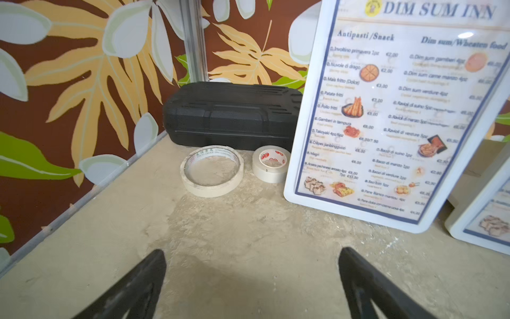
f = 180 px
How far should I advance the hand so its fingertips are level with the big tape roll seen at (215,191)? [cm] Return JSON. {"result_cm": 12.8}
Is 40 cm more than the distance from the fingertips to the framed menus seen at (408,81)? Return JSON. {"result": true}
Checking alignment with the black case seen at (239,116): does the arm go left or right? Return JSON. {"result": "left"}
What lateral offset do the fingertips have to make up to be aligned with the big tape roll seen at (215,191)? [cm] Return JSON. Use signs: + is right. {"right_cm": -5.0}
